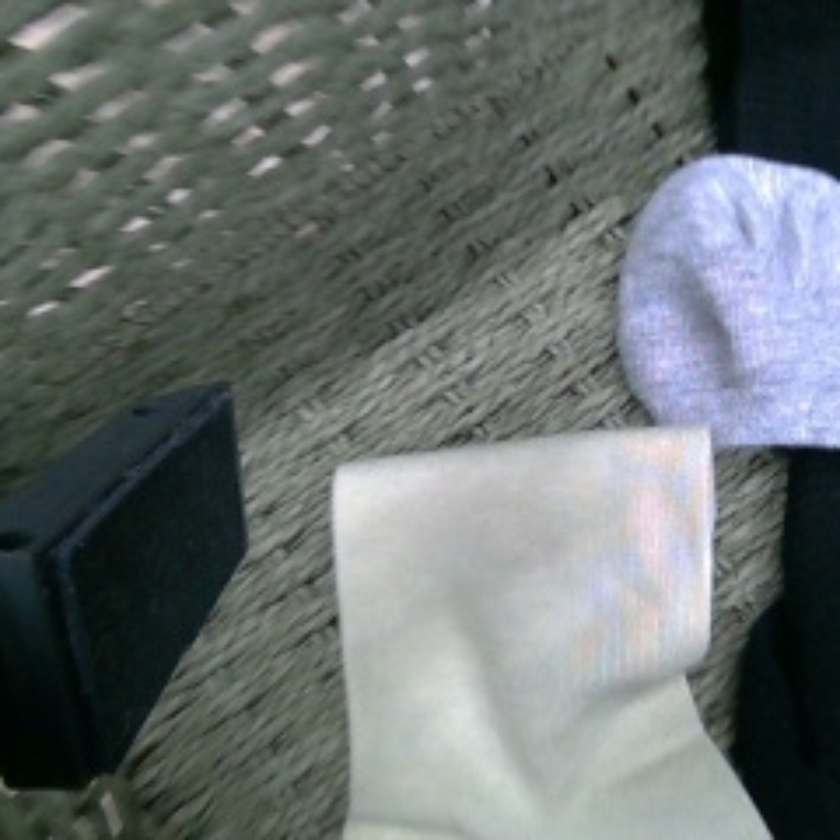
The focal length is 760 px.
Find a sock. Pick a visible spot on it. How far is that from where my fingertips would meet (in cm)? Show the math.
Where the fingertips would meet: at (589, 433), depth ≈ 11.2 cm
Sock: at (523, 551), depth ≈ 15.6 cm
Ahead = object depth - fingertip depth = 15.6 - 11.2 = 4.4 cm
Right of the fingertips ≈ -1.0 cm
Down from the fingertips ≈ 2.5 cm
Total distance = sqrt(ahead^2 + right^2 + down^2) = sqrt(4.4^2 + (-1.0)^2 + 2.5^2) = 5.2 cm
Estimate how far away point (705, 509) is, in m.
0.152
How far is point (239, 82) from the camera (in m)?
0.130
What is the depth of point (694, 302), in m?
0.162
